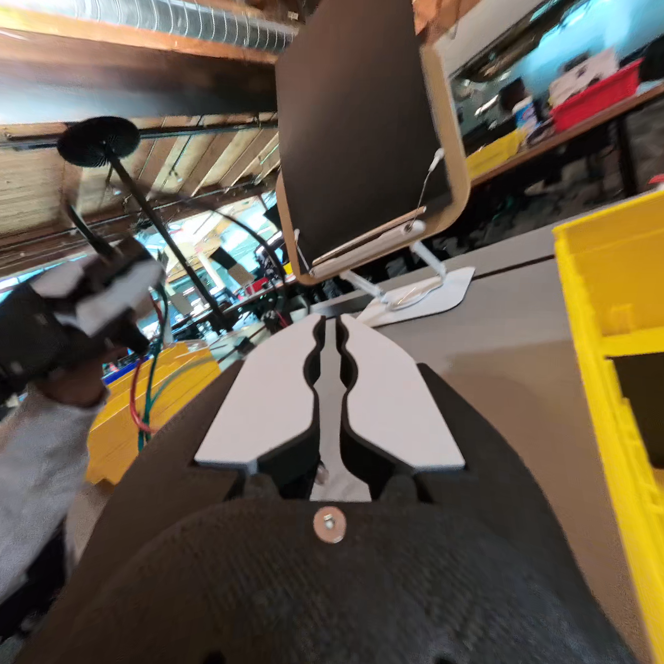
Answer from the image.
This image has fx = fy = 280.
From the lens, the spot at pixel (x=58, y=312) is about 25.2 cm away.
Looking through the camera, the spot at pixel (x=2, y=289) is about 449.5 cm away.
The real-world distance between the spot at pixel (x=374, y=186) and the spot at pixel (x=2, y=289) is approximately 676.9 cm.
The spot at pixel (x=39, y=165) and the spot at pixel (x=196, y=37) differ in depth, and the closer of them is the spot at pixel (x=196, y=37).
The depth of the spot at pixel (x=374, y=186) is 41.1 cm.
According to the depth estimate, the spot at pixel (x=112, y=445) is 48.1 cm from the camera.
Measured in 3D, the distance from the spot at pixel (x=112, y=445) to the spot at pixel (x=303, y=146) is 62.3 cm.
